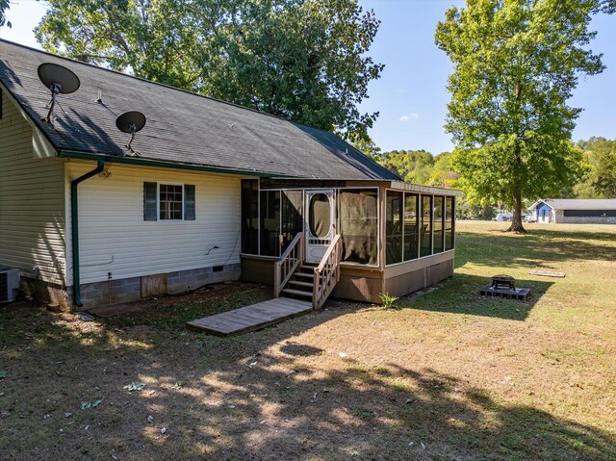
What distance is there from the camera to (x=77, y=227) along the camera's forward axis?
710 centimetres

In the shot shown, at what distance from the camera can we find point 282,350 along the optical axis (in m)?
5.61

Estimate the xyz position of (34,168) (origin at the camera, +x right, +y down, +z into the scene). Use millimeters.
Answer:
(-5345, -1202, 7738)

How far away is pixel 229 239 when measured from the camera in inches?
407

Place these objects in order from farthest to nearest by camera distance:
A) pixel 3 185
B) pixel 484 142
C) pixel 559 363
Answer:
1. pixel 484 142
2. pixel 3 185
3. pixel 559 363

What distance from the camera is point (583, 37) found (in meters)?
23.6

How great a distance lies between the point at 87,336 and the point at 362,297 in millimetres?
5164

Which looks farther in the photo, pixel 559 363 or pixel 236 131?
pixel 236 131

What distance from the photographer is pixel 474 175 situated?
83.5 ft

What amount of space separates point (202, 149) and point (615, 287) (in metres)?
11.3

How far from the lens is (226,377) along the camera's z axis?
4641mm

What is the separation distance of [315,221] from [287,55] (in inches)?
593

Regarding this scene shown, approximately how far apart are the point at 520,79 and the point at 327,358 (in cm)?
2502

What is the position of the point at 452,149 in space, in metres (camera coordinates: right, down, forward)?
(10.25, -5.72, 28.05)

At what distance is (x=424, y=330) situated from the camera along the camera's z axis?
21.6 feet

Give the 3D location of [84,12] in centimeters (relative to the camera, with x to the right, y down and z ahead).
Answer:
(-1268, -1233, 2247)

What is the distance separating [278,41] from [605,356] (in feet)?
66.0

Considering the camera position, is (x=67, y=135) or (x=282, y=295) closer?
(x=67, y=135)

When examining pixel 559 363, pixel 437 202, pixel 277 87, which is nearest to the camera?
pixel 559 363

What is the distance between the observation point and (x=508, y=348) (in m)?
5.68

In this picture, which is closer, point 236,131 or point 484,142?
point 236,131

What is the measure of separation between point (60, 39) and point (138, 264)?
22044mm

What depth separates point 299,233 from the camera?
364 inches
